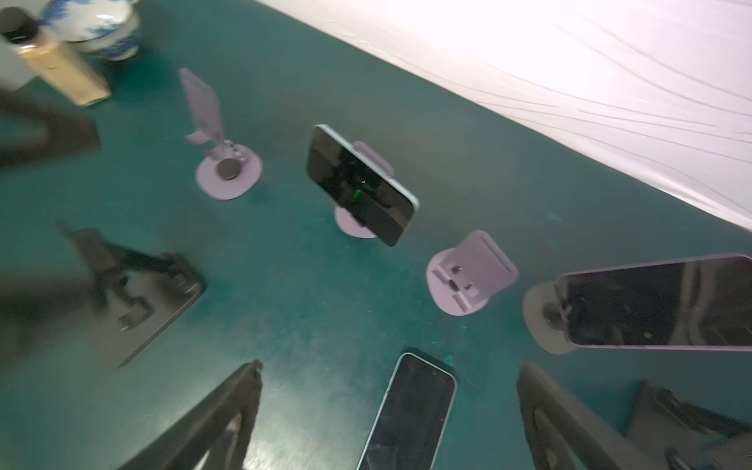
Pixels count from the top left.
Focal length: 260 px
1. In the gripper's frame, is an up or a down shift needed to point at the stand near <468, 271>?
The gripper should go down.
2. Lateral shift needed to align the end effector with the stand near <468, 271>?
8.8 cm right, approximately.
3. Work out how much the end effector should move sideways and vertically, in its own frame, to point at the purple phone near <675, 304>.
You'd move 26.1 cm right and 8.0 cm down.
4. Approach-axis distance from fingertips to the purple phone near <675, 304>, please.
I'd say 12.0 cm.
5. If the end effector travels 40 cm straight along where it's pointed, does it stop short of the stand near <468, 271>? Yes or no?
No
